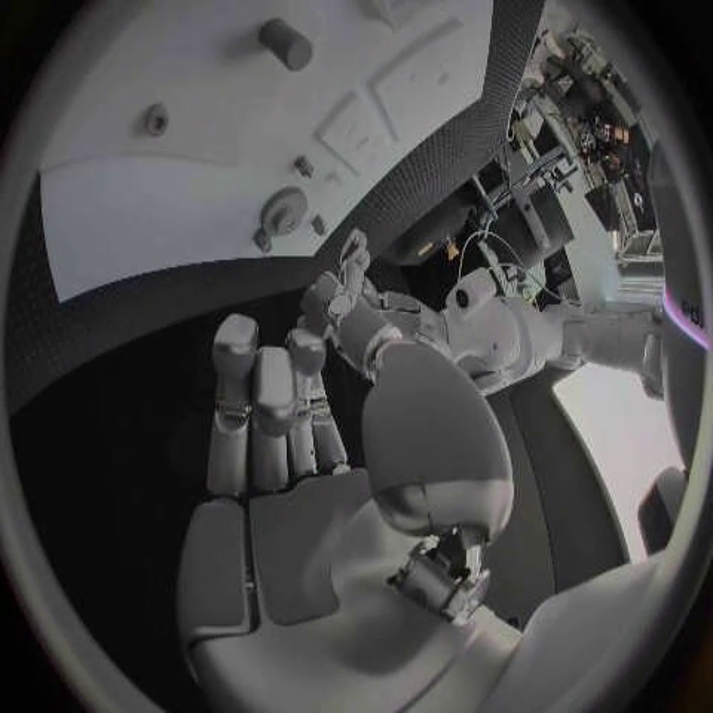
What's the depth to point [256, 161]? I need it in cm. Tell me briefly. -> From the lens, point [256, 161] is about 13.5 cm away.
What's the distance to point [178, 302] from the camera position? I need it in cm. Tell me briefly. -> Seen from the camera, point [178, 302] lies at a depth of 21.2 cm.
Is point [334, 174] less than 50 cm away from where the picture was taken? (Y/N) -> Y
